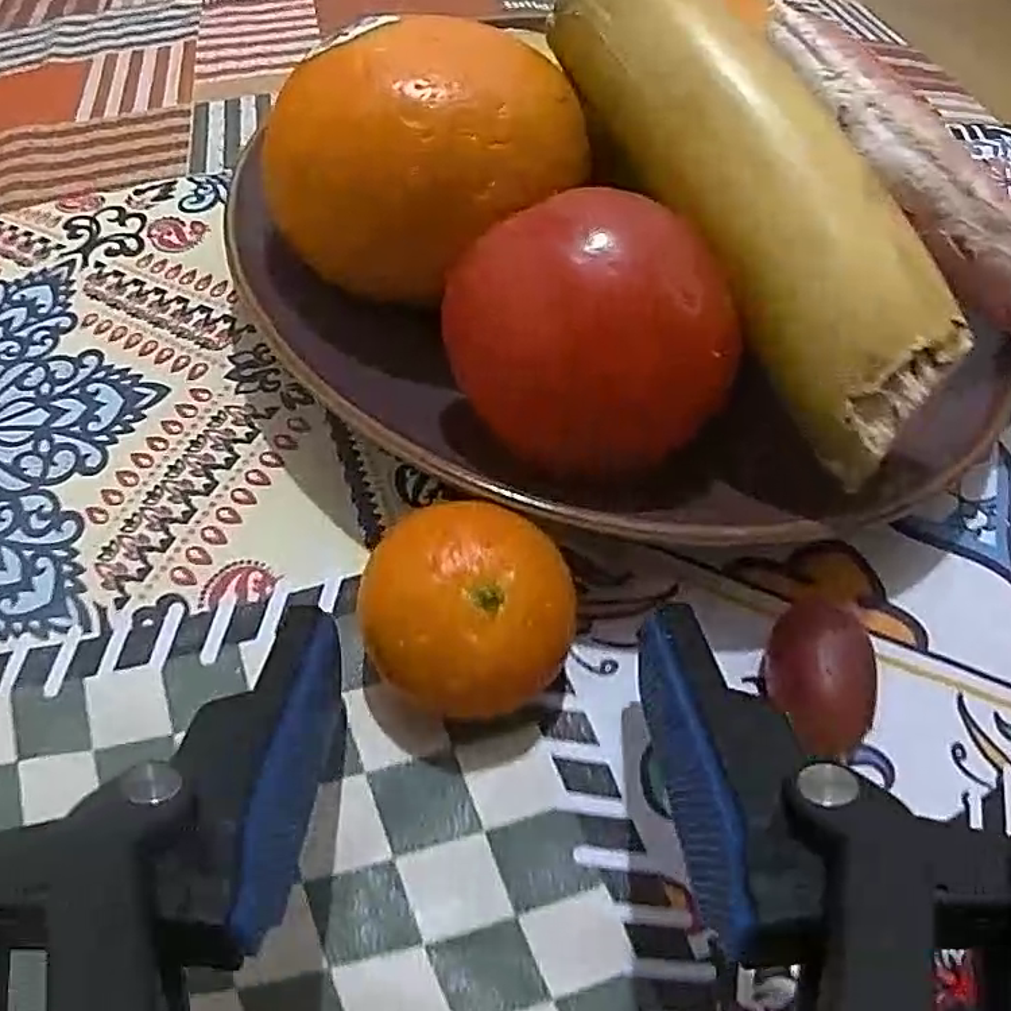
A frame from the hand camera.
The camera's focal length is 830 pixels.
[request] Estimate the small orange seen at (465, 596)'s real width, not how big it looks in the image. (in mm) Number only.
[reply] 32
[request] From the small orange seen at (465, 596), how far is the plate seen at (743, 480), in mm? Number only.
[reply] 59
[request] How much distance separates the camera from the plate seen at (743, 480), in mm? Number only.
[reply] 146
